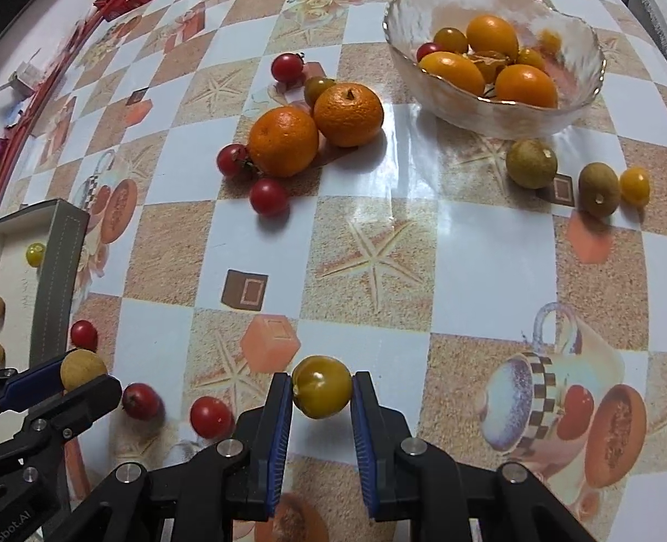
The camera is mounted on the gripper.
With the spot at (435,400) as zero, what's the depth of the spot at (446,200)? Reply in plain English.
Answer:
Something like 0.9 inches.
What's the distance to the spot at (70,207) from the camera position? Reply in plain English.
Answer:
7.9 inches from the camera.
Check whether the distance from the camera to the yellow cherry tomato at (322,386) exceeds 10 inches. (Y/N)
Answer:
N
Which is nearest the camera out of the spot at (111,81) and the spot at (225,374)? Reply in plain English.
Answer:
The spot at (225,374) is closer.
